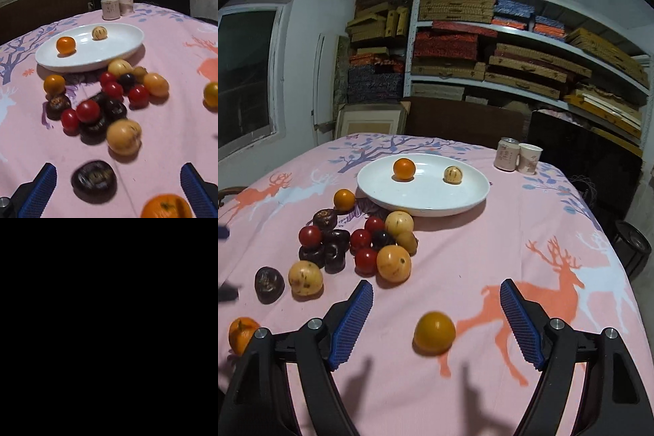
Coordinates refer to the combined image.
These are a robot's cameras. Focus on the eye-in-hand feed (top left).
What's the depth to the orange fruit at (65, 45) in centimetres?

38.6 centimetres

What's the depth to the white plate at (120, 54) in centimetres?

31.7 centimetres

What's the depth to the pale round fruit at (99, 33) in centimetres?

43.8 centimetres

